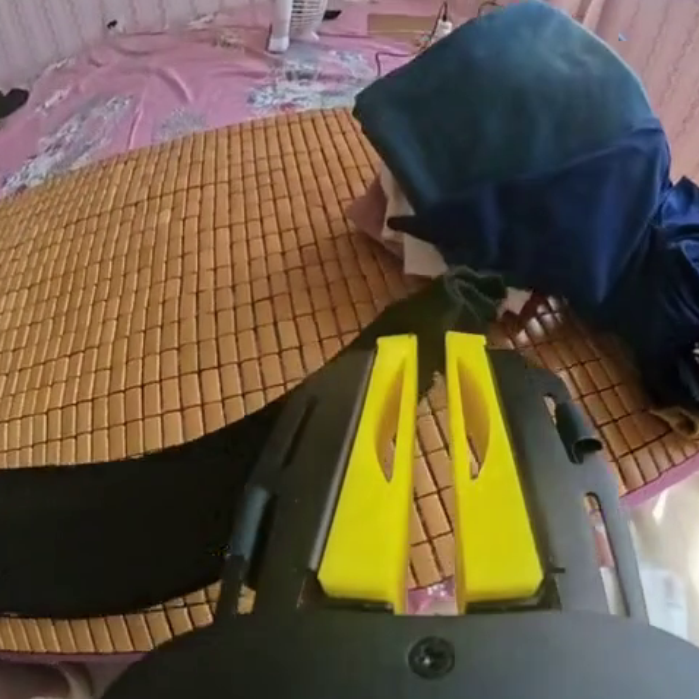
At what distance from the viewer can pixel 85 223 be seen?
1.921ft

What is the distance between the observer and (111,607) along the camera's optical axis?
29.9cm

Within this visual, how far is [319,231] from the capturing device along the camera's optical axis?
538 millimetres

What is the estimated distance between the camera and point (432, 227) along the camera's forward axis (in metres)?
0.370

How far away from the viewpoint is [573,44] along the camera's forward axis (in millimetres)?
299

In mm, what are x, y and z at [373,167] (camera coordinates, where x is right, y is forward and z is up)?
(31, 613, 288)

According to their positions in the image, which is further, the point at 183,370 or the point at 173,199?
the point at 173,199

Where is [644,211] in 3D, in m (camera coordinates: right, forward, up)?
(0.285, 0.317, 0.137)

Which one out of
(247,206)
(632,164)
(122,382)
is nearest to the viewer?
(632,164)

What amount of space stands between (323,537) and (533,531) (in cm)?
3.6

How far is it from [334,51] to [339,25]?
0.879ft

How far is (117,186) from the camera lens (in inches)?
24.78

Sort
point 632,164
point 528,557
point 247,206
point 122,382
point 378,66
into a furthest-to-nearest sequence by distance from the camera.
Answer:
point 378,66, point 247,206, point 122,382, point 632,164, point 528,557

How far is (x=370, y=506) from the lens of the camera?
71 mm

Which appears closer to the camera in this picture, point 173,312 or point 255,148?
point 173,312

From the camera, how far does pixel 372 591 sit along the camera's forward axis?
5.9cm

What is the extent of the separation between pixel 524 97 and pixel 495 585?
40.3 centimetres

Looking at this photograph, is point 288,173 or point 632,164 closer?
point 632,164

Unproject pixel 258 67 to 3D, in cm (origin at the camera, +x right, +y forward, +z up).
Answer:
(-25.5, 87.0, 68.0)

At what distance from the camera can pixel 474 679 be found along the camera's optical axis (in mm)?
41

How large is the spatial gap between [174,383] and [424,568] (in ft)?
1.014

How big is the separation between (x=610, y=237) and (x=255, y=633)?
408mm

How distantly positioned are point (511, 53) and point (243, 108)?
1.992 feet
